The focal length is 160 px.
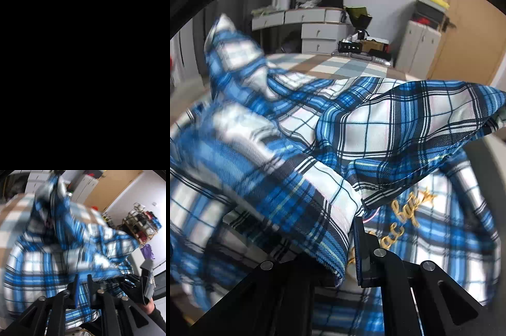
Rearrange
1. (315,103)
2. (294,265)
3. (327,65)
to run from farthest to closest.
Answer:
1. (327,65)
2. (315,103)
3. (294,265)

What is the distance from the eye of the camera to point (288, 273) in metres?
0.062

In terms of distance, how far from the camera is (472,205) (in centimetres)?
14.2

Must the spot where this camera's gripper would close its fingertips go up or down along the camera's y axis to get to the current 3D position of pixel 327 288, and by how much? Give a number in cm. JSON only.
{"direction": "down", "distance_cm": 4.9}

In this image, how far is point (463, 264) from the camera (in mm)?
106

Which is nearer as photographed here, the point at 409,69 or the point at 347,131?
the point at 347,131

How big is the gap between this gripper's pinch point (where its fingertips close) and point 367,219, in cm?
2.4

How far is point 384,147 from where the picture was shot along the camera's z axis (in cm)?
14.3

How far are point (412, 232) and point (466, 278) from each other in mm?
88

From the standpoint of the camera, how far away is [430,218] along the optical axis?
14.4 centimetres

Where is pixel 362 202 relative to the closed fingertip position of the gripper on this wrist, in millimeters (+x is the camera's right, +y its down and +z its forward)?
(12, -16, 8)

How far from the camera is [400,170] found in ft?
0.420

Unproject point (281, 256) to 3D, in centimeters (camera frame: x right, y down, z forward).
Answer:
(-4.7, 7.0, 10.8)

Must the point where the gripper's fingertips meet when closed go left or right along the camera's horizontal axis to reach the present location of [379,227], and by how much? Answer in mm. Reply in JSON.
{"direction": "right", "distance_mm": 28}

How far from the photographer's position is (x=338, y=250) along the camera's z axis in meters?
0.075

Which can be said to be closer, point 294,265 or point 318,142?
point 294,265

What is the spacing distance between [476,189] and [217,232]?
0.968ft

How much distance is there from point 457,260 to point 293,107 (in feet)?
0.931

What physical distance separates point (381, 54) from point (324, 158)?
125.3cm

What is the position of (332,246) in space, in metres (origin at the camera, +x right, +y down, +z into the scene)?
(-0.003, 0.039, 0.074)

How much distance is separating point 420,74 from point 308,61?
115.9 cm

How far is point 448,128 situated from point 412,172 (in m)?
0.050

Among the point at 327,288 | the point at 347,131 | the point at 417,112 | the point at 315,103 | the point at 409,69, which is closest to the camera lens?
the point at 327,288

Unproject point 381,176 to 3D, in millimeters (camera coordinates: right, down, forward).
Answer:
(37, 8, 136)

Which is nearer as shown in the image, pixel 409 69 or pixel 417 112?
pixel 417 112

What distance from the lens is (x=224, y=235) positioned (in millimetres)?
111

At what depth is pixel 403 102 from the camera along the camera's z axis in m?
0.136
